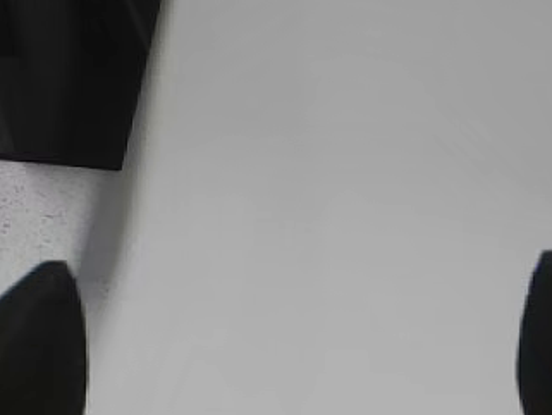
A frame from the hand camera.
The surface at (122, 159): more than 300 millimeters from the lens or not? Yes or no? yes
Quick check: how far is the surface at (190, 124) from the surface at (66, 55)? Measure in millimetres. ~68 millimeters
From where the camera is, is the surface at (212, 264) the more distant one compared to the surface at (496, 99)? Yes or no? no
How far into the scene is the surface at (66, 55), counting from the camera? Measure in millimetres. ~393 millimeters
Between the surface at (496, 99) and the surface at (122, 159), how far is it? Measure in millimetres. ~197 millimeters
